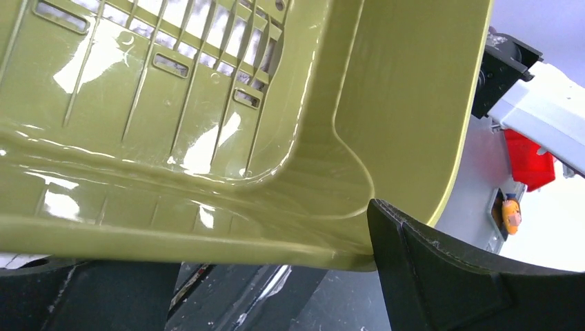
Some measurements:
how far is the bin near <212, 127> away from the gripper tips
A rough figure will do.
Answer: roughly 5 inches
